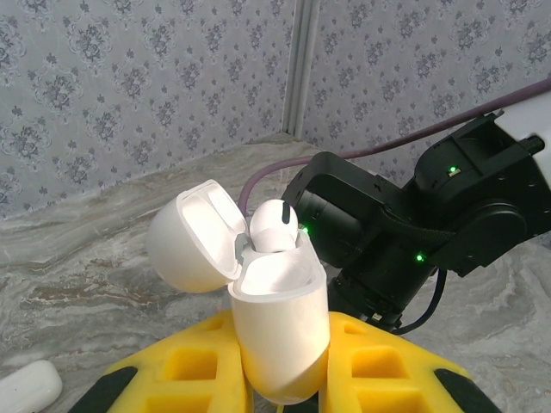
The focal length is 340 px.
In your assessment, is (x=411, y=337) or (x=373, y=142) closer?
(x=411, y=337)

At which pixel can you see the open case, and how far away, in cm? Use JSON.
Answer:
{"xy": [277, 310], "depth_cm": 6.4}

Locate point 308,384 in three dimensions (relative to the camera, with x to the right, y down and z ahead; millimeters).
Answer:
(6, 37, 70)

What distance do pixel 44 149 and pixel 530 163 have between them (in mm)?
602

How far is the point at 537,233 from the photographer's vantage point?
0.667 ft

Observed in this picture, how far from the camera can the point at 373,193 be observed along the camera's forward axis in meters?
0.228

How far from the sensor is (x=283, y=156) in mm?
772

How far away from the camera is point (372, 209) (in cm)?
22.6

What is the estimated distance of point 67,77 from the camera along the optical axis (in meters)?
0.495

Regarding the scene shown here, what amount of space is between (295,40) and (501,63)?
445 mm

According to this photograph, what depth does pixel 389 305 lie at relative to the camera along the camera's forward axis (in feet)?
0.822

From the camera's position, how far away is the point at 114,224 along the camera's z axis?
51.0 centimetres

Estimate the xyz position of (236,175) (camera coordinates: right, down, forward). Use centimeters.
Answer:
(-8.6, -6.2, 67.4)

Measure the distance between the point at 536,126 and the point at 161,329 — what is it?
37.7 centimetres

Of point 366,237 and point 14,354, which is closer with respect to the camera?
point 366,237

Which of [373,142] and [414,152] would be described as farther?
[373,142]

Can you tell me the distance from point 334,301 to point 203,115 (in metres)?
0.563

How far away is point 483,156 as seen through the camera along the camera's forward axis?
202 millimetres
